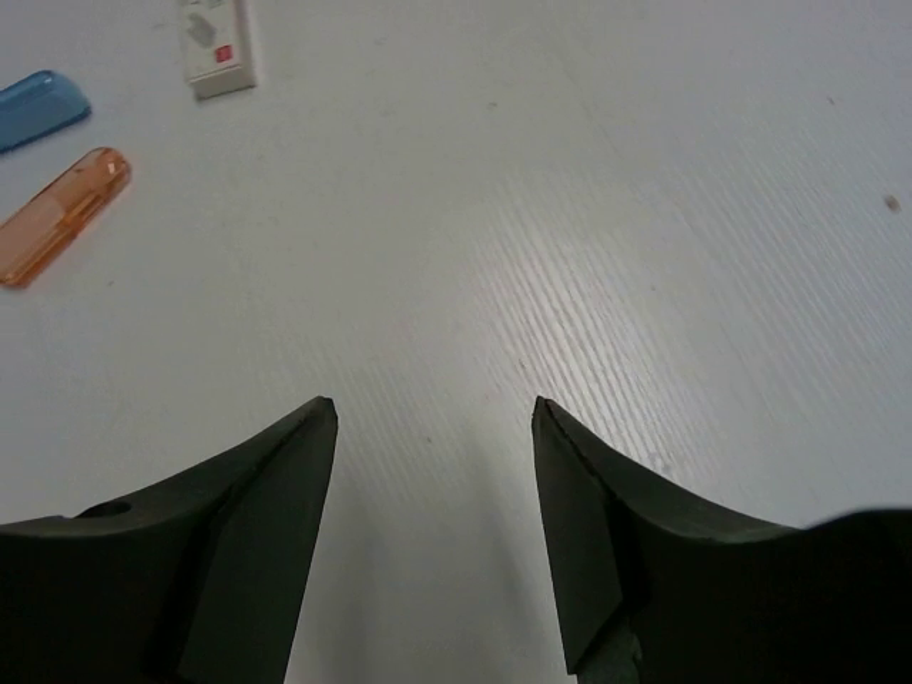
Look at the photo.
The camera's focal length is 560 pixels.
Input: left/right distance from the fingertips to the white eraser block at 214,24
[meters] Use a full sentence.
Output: Lining my fingers up with the white eraser block at 214,24 takes a sideways move of 0.116 meters left.
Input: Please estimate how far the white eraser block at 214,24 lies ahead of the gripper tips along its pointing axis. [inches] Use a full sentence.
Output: Along the tool axis, the white eraser block at 214,24 sits beyond the tool tip by 8.6 inches.
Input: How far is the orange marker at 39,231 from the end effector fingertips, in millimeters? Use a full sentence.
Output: The distance separating the orange marker at 39,231 from the fingertips is 242 millimeters.
